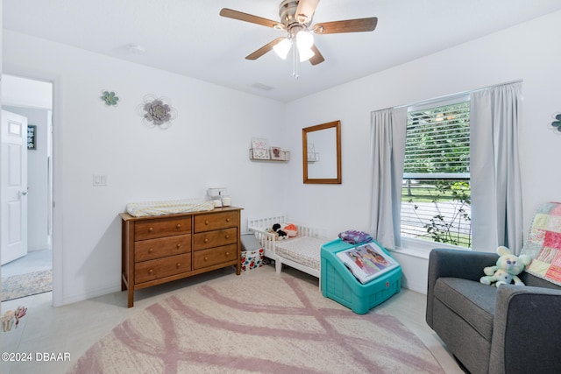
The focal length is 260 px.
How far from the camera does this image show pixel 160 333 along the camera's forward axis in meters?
2.04

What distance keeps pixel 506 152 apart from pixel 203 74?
310 cm

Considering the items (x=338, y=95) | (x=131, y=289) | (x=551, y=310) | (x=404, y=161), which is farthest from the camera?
(x=338, y=95)

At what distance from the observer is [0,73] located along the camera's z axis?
117cm

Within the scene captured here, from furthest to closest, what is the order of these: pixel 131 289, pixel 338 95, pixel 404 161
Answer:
1. pixel 338 95
2. pixel 404 161
3. pixel 131 289

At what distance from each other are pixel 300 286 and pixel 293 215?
1406 millimetres

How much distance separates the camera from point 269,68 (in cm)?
293

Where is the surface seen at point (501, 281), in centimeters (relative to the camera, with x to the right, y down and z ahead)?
(151, 64, 179)

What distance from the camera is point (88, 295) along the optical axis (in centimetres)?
258

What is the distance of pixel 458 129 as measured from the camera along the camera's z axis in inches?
100

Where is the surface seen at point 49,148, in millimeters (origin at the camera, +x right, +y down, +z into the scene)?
(-3713, -620, 4227)

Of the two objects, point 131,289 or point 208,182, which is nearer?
point 131,289

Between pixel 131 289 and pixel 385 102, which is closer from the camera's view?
pixel 131 289

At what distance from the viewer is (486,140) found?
89.9 inches

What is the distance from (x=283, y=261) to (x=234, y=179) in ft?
4.26

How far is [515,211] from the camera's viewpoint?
83.4 inches

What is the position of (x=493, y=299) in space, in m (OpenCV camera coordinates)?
(1.28, 0.68, 1.58)

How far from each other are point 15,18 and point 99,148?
1.13m

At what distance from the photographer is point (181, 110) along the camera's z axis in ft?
10.3

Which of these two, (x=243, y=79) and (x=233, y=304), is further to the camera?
(x=243, y=79)

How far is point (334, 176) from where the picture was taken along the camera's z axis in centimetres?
349

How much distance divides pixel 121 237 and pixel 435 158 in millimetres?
3371

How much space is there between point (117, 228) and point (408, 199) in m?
3.14
